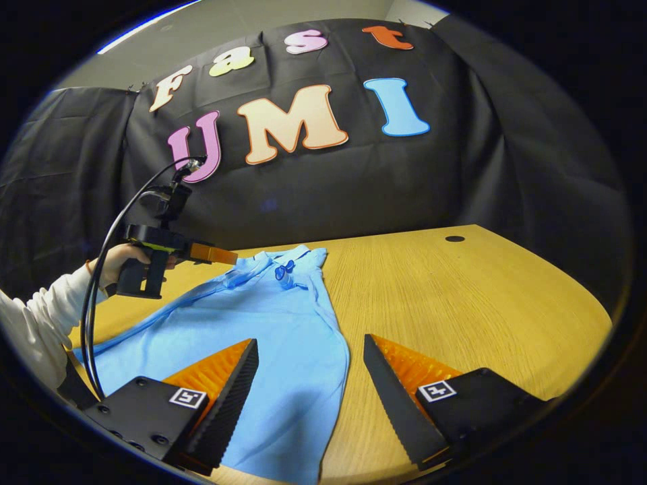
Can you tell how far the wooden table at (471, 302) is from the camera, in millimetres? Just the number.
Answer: 231
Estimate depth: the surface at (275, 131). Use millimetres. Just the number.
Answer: 637
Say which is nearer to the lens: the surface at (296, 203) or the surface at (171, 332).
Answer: surface at (171, 332)
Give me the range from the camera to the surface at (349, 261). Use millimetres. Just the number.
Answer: 485
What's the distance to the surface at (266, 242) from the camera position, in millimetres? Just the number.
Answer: 769
